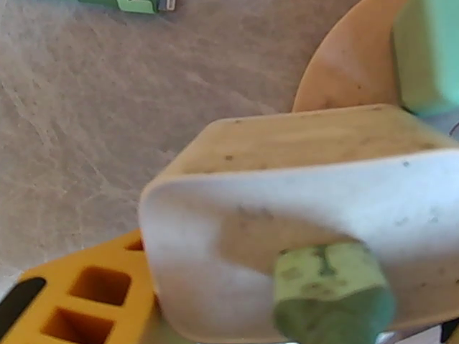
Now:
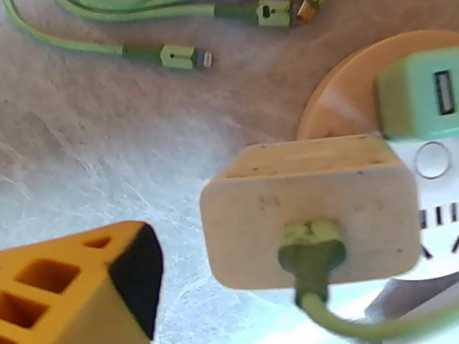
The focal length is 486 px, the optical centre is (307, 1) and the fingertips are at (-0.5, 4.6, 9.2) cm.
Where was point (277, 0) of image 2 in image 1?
out of view
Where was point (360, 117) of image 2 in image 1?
[370, 81]
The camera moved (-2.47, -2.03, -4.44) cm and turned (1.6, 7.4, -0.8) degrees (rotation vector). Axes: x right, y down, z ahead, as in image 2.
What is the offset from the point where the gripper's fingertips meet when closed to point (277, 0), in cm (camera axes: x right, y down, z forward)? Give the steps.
Match in image 1: out of view, so can't triangulate
Estimated depth ≈ 20.0 cm
Right of the camera = (x - centre x) * depth / focal length = (277 - 307) * 20.0 / 486 = -1.2 cm
Down from the camera = (y - centre y) * depth / focal length = (0 - 1) * 20.0 / 486 = 0.0 cm
Offset = (right, down, depth) - fingertips = (-1.2, 0.0, 20.0) - (-0.5, 4.6, 9.2) = (-0.7, -4.6, 10.8) cm
Between the fingers? no
